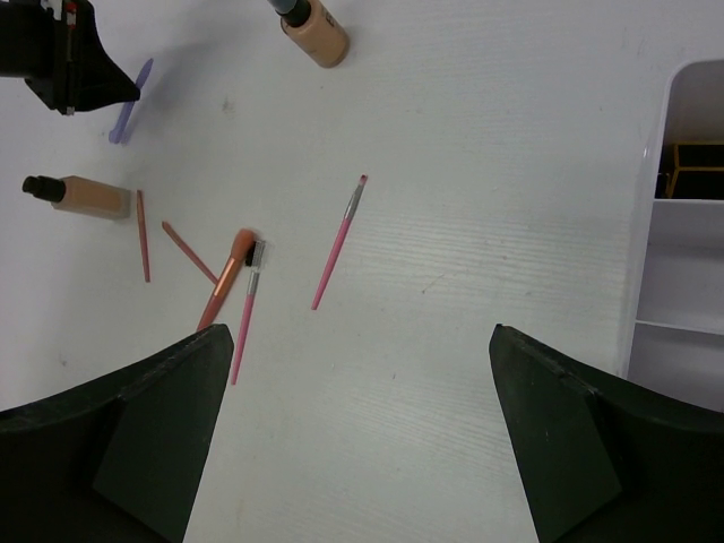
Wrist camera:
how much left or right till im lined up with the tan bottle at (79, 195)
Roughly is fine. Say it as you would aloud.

left twenty-eight centimetres

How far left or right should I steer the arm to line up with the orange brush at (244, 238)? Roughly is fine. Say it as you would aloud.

left ten centimetres

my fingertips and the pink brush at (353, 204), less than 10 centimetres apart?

no

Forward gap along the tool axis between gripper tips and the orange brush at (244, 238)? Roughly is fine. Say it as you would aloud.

twenty centimetres

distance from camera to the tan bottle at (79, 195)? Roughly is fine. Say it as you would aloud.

forty-four centimetres

